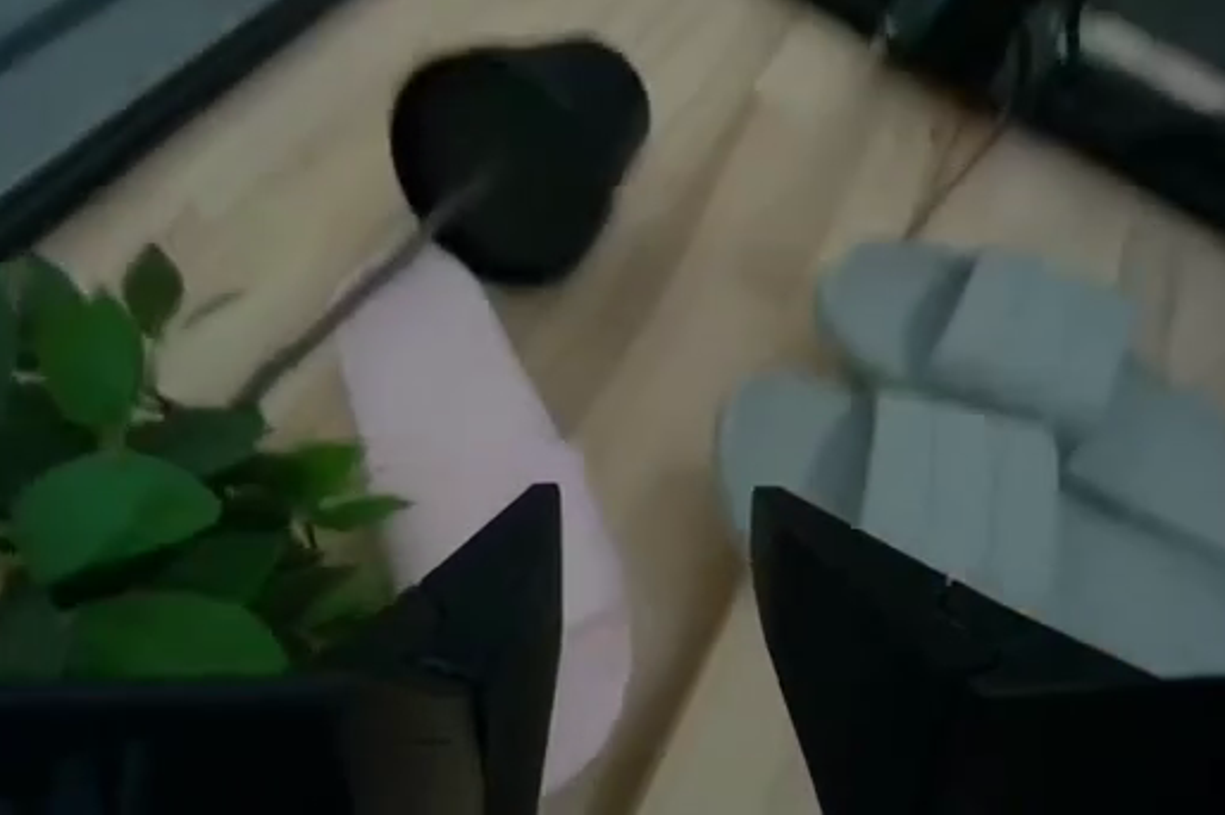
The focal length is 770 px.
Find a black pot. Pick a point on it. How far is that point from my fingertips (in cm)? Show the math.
Where the fingertips would meet: at (661, 528), depth: about 11.0 cm
Black pot: at (523, 115), depth: about 35.1 cm
Forward = object depth - fingertip depth = 35.1 - 11.0 = 24.1 cm
Right of the fingertips: about -4.1 cm
Down from the fingertips: about -14.6 cm
Straight-line distance = sqrt(forward^2 + right^2 + down^2) = sqrt(24.1^2 + (-4.1)^2 + (-14.6)^2) = 28.5 cm
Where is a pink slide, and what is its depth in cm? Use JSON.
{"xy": [454, 422], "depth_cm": 35.7}
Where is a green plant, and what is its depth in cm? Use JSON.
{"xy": [72, 532], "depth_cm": 15.3}
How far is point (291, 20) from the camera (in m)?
0.47
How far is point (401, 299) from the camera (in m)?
0.38
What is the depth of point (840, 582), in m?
0.08
